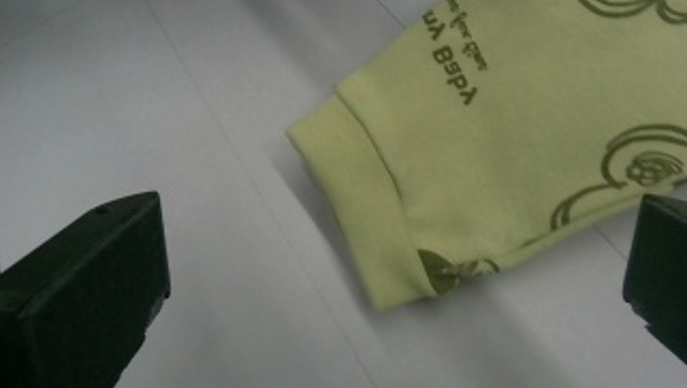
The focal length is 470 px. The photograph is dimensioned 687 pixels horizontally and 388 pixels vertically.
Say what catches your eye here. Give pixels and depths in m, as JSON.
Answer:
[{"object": "hemmed cuff", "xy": [370, 197], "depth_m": 0.146}]

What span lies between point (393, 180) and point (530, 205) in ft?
0.144

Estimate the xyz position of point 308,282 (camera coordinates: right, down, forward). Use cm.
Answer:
(-1.3, 3.2, 16.9)

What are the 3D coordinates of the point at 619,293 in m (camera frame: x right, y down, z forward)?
(0.090, 0.032, 0.149)

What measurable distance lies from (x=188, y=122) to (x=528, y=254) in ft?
0.489

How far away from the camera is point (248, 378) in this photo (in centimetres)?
16.0

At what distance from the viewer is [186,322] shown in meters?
0.171

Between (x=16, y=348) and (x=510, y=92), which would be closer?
(x=16, y=348)

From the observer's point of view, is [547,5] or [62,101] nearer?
[547,5]

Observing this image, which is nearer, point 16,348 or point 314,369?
point 16,348

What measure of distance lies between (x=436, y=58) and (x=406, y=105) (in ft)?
0.067

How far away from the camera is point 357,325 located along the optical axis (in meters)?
0.160

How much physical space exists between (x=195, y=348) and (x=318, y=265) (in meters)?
0.053

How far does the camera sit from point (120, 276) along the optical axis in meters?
0.076

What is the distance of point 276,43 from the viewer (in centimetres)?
21.4

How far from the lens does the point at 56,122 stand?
0.219m

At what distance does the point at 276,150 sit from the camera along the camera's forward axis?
0.192 m

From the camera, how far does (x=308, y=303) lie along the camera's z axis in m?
0.166
